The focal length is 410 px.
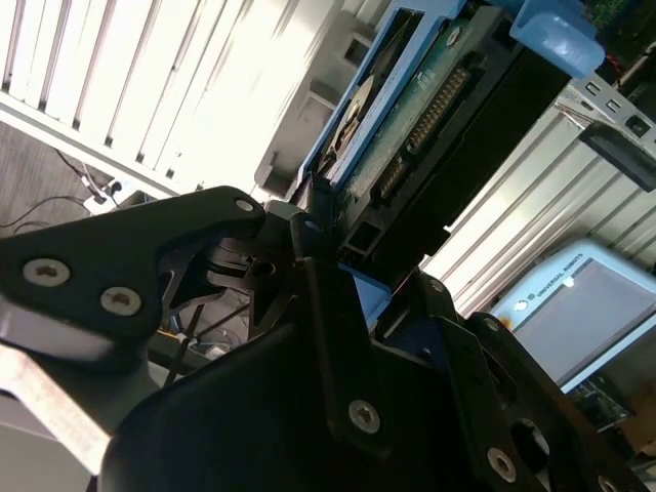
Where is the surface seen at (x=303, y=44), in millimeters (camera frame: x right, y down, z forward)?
(-24, -214, 434)

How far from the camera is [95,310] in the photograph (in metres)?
0.065

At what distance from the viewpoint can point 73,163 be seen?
1401 mm

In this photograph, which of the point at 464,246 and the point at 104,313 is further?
the point at 464,246

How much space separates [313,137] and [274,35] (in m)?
0.116

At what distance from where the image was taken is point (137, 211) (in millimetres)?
88

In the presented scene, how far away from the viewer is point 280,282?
11.4 centimetres

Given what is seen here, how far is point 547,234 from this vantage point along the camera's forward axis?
0.554m

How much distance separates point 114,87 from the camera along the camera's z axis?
1.513 feet

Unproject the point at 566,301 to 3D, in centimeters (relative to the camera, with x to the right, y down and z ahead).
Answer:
(34.2, 8.2, 57.4)

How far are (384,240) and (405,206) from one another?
1.2 centimetres

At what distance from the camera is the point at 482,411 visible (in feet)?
0.259

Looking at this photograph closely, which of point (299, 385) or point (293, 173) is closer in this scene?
point (299, 385)

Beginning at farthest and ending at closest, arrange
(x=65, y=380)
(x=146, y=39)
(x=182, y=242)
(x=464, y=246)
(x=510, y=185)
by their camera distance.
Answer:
(x=464, y=246) > (x=510, y=185) > (x=146, y=39) > (x=182, y=242) > (x=65, y=380)

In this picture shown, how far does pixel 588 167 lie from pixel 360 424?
1.832 feet

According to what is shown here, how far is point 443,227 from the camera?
119mm

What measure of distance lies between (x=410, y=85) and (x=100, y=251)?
10.0 centimetres

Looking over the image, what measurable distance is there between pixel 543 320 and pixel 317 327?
0.613 metres

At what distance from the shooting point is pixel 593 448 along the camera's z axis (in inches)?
3.43

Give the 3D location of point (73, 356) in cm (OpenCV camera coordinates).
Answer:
(-4.0, 1.8, 6.3)

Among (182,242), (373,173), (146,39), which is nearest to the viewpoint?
(182,242)

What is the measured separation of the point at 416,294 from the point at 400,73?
7.2cm

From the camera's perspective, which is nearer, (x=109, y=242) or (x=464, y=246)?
(x=109, y=242)
